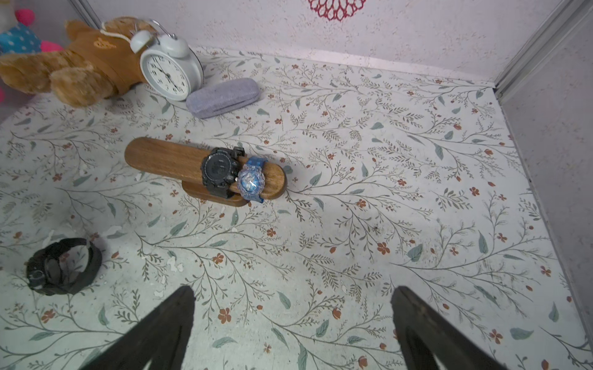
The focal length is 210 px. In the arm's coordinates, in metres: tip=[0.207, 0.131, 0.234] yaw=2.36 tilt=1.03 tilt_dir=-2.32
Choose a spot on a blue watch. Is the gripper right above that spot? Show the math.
Blue watch: pixel (250, 178)
Going straight down, the gripper lands at: (302, 314)
Offset right in the picture ≈ -0.067 m
Offset up in the picture ≈ 0.144 m
Picture right, in the arm's axes = (cos(yaw), sin(yaw)) = (cos(2.36), sin(2.36)) = (-0.710, 0.704)
Picture up, in the arm's axes = (-sin(yaw), cos(yaw)) = (-0.704, -0.710)
Move = offset right · picture right + offset up · picture up = -0.067 · (-0.710, 0.704) + 0.144 · (-0.704, -0.710) = (-0.054, -0.149) m
Goal = tip + move = (0.207, 0.131) + (-0.054, -0.149) = (0.153, -0.018) m
Distance to move = √((-0.054)² + (-0.149)²) = 0.158 m
Lined up (within 0.02 m)? 0.158 ≥ 0.02, so no
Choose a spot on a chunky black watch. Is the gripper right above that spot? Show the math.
Chunky black watch: pixel (221, 166)
Going straight down, the gripper lands at: (302, 314)
Offset right in the picture ≈ -0.110 m
Offset up in the picture ≈ 0.162 m
Picture right, in the arm's axes = (cos(yaw), sin(yaw)) = (cos(2.36), sin(2.36)) = (-0.710, 0.704)
Picture up, in the arm's axes = (-sin(yaw), cos(yaw)) = (-0.704, -0.710)
Move = offset right · picture right + offset up · picture up = -0.110 · (-0.710, 0.704) + 0.162 · (-0.704, -0.710) = (-0.036, -0.192) m
Goal = tip + move = (0.207, 0.131) + (-0.036, -0.192) = (0.171, -0.061) m
Distance to move = √((-0.036)² + (-0.192)²) = 0.195 m
Lined up (within 0.02 m)? 0.195 ≥ 0.02, so no
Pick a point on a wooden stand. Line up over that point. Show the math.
Wooden stand: pixel (159, 157)
Going straight down, the gripper lands at: (302, 314)
Offset right in the picture ≈ -0.215 m
Offset up in the picture ≈ 0.187 m
Picture right, in the arm's axes = (cos(yaw), sin(yaw)) = (cos(2.36), sin(2.36)) = (-0.710, 0.704)
Picture up, in the arm's axes = (-sin(yaw), cos(yaw)) = (-0.704, -0.710)
Move = offset right · picture right + offset up · picture up = -0.215 · (-0.710, 0.704) + 0.187 · (-0.704, -0.710) = (0.021, -0.284) m
Goal = tip + move = (0.207, 0.131) + (0.021, -0.284) = (0.228, -0.153) m
Distance to move = √(0.021² + (-0.284)²) = 0.285 m
Lined up before the move (within 0.02 m)? 0.285 ≥ 0.02, so no
